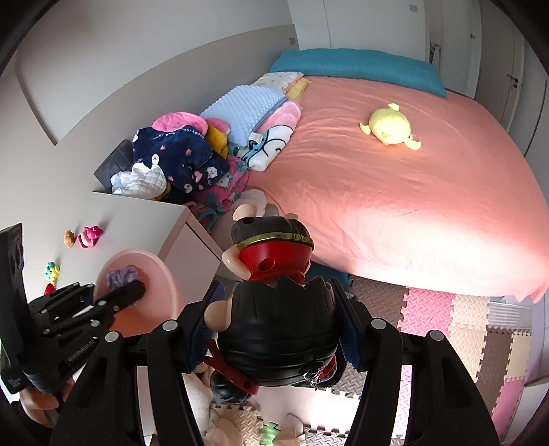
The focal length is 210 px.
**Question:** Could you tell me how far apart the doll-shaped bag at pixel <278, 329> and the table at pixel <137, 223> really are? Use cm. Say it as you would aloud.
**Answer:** Thirty-six centimetres

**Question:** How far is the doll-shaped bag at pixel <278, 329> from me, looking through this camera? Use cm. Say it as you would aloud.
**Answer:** Seven centimetres

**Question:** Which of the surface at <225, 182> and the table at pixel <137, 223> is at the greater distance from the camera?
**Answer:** The surface at <225, 182>

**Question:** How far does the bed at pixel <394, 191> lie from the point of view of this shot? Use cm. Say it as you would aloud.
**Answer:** Fifty-nine centimetres

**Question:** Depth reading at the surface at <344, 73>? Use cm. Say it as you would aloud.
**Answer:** One hundred eighteen centimetres

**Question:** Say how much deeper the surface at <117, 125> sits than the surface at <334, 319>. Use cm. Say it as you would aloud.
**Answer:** Forty-three centimetres

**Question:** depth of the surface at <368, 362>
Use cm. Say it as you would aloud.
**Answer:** Six centimetres

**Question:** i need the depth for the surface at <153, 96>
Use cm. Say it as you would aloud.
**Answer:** Sixty-one centimetres

